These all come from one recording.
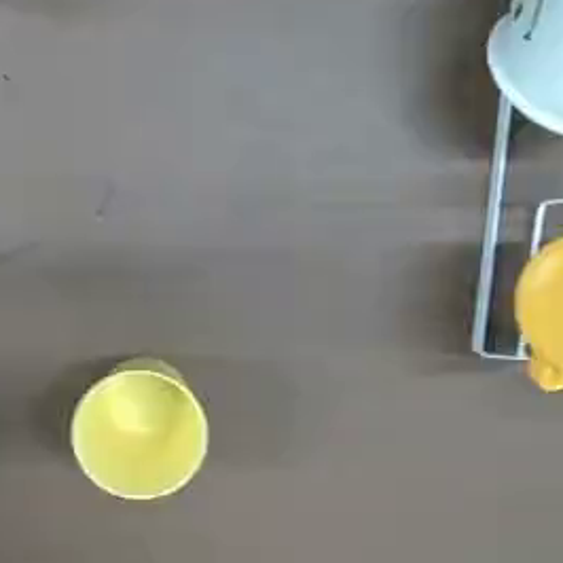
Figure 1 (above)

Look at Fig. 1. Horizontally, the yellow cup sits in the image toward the left.
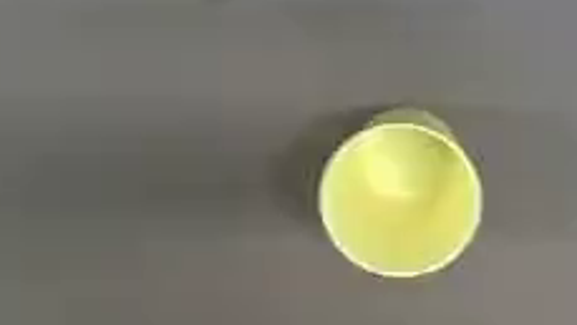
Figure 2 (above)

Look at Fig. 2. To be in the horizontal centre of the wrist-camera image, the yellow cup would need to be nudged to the left.
